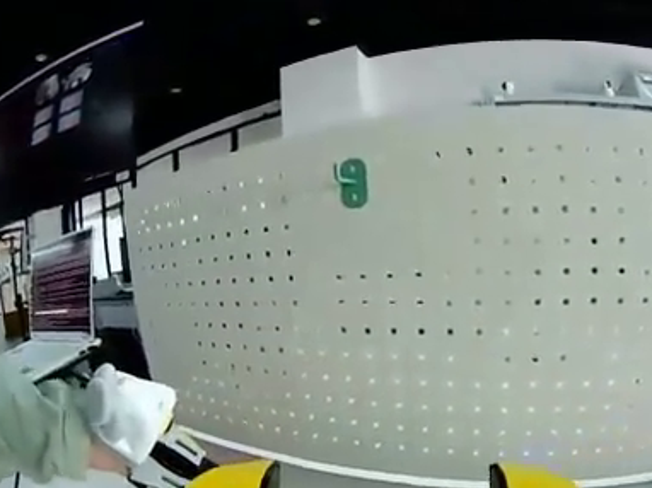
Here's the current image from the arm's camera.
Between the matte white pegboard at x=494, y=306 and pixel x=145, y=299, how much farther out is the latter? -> Roughly 203 millimetres.
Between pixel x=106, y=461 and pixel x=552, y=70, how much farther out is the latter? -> Roughly 1943 millimetres.
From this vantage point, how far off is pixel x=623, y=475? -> Roughly 216 millimetres.
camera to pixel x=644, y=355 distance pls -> Roughly 214 millimetres.
